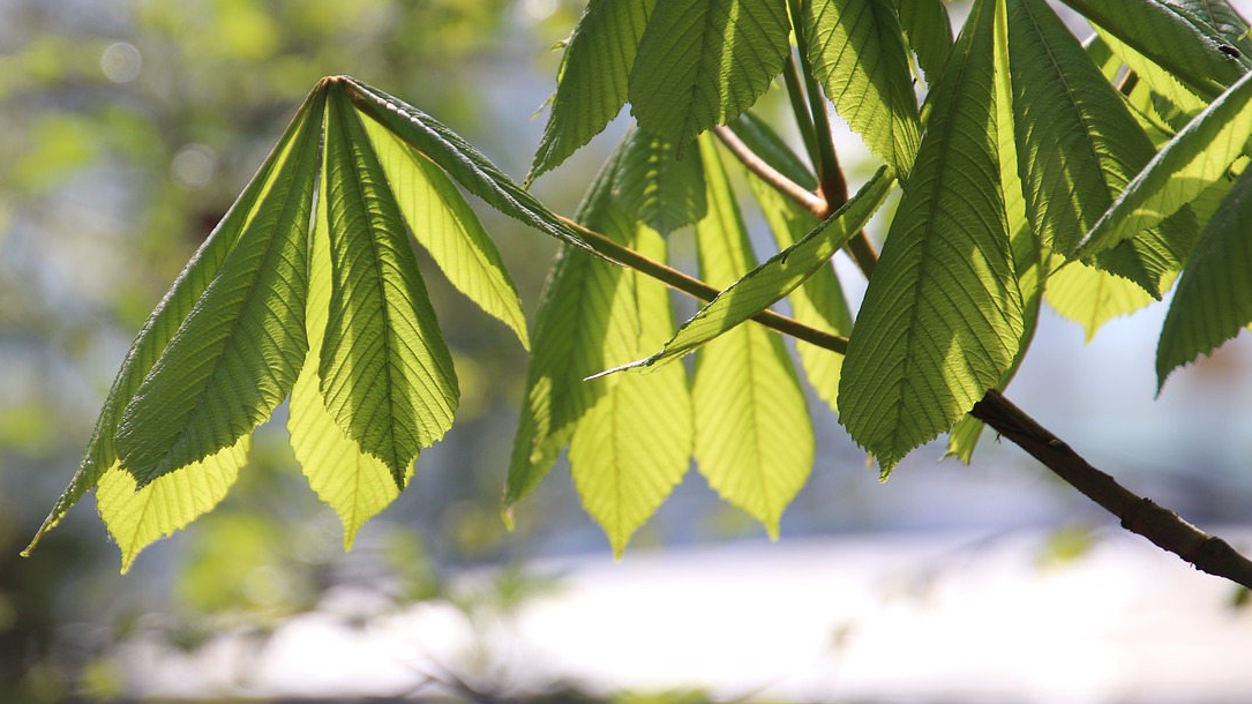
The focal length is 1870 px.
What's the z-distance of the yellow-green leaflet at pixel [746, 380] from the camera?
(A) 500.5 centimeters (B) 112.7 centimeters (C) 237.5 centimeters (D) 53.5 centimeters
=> D
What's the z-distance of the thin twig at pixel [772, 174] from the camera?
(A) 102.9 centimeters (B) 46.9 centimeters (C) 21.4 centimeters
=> B
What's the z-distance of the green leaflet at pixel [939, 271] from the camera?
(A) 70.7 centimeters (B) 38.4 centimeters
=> B
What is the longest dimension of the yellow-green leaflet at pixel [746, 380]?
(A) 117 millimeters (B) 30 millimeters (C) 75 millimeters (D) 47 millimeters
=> A
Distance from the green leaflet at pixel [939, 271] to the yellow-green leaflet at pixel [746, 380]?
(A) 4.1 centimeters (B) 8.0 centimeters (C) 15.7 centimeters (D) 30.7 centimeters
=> C
